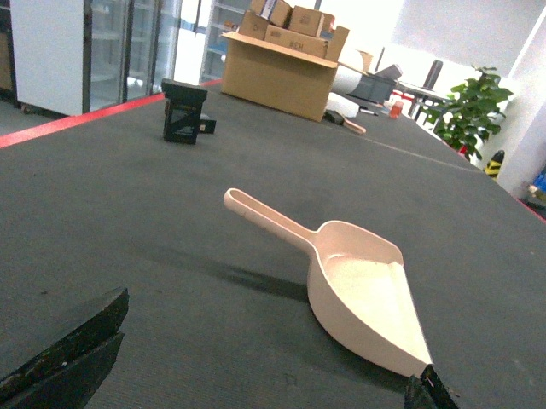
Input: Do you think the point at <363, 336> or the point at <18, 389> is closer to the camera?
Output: The point at <18, 389>.
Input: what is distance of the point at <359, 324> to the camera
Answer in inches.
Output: 13.5 inches.
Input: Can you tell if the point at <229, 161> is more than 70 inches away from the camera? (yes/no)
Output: No.
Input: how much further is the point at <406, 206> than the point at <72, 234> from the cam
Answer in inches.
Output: 17.0 inches.
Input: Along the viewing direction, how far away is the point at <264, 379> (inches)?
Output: 12.4 inches.
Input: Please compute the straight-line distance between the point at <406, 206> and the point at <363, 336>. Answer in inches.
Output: 22.8 inches.
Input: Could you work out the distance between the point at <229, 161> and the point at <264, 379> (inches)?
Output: 22.8 inches.
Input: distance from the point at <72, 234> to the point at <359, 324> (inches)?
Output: 14.0 inches.
